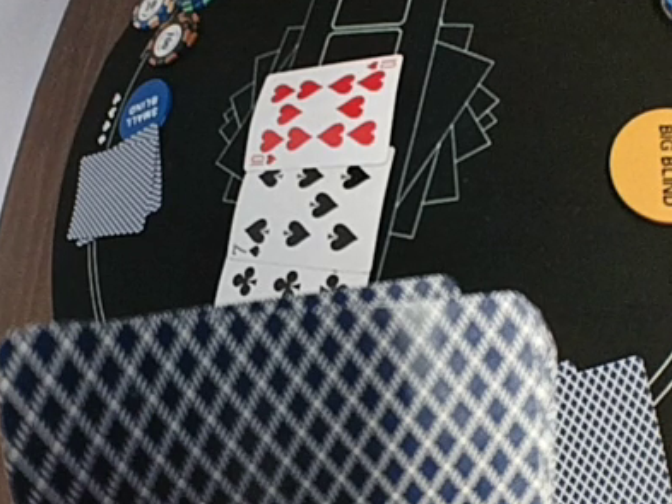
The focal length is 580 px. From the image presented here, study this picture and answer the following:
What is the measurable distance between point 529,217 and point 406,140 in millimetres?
70

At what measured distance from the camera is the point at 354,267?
25.9 centimetres

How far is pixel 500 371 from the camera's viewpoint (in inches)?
2.48

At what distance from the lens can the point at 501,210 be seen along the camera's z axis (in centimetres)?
23.2

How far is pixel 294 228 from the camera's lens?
28.0 cm

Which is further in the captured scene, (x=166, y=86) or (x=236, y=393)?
(x=166, y=86)

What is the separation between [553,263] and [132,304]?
0.778ft

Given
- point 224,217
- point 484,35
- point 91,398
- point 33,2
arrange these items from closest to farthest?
point 91,398
point 484,35
point 224,217
point 33,2

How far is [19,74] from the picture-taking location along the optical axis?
476mm

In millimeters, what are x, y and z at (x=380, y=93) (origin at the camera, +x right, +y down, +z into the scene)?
(22, -79, 278)

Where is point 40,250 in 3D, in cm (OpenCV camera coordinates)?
(-22.7, -0.2, 40.4)

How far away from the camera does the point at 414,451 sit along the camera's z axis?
6.0 cm

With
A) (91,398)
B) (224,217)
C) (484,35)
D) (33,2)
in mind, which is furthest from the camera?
(33,2)

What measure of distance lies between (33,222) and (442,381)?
0.442 metres

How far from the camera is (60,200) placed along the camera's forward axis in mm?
400

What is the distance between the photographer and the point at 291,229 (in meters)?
0.281

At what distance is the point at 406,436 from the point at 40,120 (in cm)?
50.6

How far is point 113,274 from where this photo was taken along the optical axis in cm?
34.5

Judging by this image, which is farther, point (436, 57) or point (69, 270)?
point (69, 270)

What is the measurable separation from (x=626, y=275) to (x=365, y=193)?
12.3cm

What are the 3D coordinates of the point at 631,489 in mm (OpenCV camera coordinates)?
(107, 85, 177)

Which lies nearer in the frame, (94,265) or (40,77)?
(94,265)

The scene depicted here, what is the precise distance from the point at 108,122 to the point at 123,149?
45 mm
